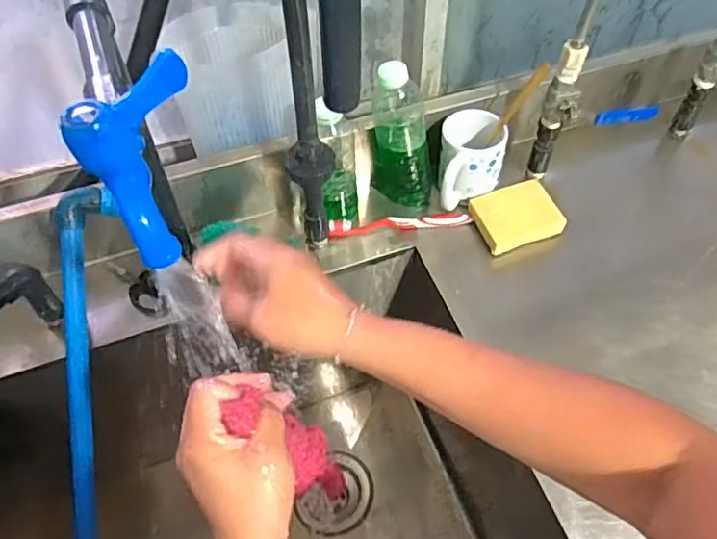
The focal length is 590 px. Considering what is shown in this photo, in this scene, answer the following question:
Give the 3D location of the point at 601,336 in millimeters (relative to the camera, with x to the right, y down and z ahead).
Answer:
(280, 76, 667)

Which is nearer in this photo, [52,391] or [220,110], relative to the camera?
[220,110]

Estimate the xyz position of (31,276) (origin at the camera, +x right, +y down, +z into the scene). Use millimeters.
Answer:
(-333, 6, 629)

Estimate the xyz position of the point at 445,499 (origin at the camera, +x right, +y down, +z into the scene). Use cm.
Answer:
(13.1, 34.0, 90.0)

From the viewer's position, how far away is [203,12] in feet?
2.195

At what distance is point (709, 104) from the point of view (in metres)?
0.970

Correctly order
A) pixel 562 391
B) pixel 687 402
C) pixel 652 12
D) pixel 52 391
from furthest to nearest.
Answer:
pixel 652 12 > pixel 52 391 > pixel 687 402 > pixel 562 391

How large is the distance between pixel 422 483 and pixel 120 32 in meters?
0.736

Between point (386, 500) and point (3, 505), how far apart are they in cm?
48.8

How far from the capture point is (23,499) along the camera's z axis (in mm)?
714

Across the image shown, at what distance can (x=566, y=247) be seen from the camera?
808 millimetres

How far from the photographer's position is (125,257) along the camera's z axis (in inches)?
30.08

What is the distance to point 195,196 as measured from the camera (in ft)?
2.253

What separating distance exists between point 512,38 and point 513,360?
568mm

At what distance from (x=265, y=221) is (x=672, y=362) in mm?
512

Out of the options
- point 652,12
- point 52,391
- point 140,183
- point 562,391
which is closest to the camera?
point 140,183

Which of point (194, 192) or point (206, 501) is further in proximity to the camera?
point (194, 192)

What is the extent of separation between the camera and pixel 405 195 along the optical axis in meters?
0.761

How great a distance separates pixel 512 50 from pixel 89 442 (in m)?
0.721

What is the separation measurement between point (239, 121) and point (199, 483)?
40.7 cm

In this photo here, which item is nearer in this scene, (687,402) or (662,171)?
(687,402)

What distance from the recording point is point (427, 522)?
35.06 inches

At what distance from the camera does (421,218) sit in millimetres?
739
